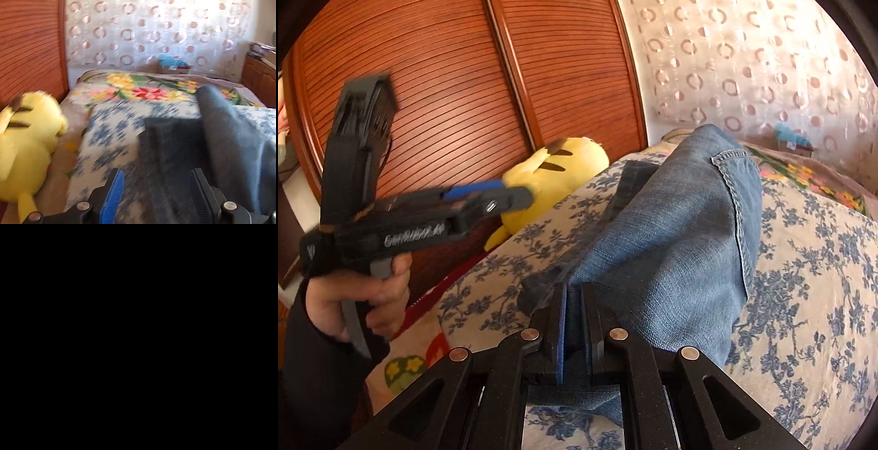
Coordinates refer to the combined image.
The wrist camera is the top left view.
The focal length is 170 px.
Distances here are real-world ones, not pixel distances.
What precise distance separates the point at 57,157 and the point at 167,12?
1.865m

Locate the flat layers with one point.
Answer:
(170, 155)

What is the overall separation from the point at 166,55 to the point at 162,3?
2.149ft

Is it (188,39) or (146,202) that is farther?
(188,39)

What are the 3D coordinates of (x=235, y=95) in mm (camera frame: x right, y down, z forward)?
(765, -146, 1211)

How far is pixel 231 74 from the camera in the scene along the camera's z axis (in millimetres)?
2056

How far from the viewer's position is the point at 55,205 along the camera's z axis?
384 millimetres

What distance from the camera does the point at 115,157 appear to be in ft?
0.901

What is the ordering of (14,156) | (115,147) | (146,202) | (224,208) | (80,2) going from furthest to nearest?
(80,2)
(14,156)
(115,147)
(146,202)
(224,208)

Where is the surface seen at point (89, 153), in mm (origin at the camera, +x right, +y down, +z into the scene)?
(-83, 69, 280)

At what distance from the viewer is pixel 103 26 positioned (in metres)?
1.798

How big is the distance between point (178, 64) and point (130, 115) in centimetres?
173.7

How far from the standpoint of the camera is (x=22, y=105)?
1.594 ft

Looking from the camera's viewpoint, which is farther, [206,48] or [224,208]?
[206,48]

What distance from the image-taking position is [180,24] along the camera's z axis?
5.903 ft

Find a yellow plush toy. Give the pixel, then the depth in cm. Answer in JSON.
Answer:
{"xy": [19, 147], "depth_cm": 39.4}

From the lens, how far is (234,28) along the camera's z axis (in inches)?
68.08

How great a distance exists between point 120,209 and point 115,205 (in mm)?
126

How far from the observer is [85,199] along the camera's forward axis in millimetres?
204
